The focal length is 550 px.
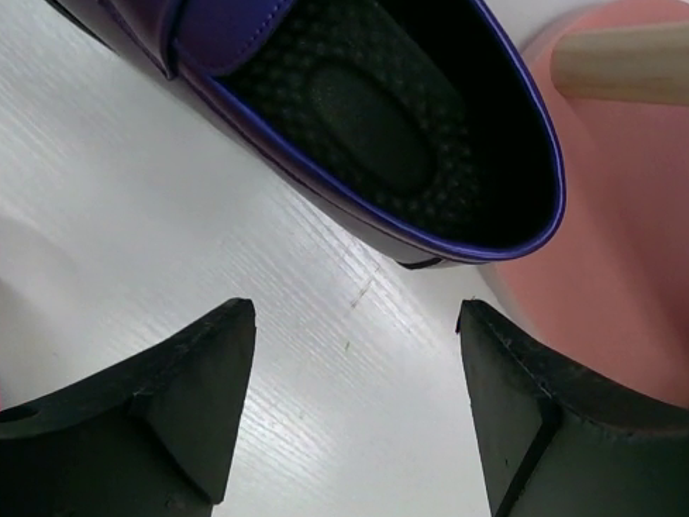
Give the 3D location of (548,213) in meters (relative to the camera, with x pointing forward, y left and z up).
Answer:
(0.177, -0.067, 0.015)

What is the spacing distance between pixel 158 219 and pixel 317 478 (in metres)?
0.165

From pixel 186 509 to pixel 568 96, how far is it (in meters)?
0.235

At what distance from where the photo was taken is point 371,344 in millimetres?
289

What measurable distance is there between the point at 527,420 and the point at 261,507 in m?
0.247

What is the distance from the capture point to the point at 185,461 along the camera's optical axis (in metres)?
0.104

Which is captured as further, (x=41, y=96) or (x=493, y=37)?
(x=41, y=96)

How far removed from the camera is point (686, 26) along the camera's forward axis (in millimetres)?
190

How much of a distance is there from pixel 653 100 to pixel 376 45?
10.9cm

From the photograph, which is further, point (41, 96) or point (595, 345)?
point (595, 345)

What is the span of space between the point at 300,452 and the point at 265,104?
184 millimetres

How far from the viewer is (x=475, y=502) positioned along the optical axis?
34.8 centimetres

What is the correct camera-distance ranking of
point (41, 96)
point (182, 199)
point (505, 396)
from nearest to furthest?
point (505, 396)
point (41, 96)
point (182, 199)

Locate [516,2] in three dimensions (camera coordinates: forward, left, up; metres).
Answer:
(0.259, -0.083, 0.124)

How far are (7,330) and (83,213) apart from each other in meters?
0.058

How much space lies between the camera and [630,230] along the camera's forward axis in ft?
0.944

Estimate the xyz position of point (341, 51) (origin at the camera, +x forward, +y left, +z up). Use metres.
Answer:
(0.208, 0.001, 0.079)

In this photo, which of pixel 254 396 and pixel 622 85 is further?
pixel 254 396

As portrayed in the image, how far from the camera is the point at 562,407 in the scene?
0.073 m

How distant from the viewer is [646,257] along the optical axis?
297 millimetres

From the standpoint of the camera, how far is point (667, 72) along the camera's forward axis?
0.632 feet

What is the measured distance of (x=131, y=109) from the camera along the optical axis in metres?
0.222

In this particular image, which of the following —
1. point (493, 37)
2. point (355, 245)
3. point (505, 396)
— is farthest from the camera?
point (355, 245)
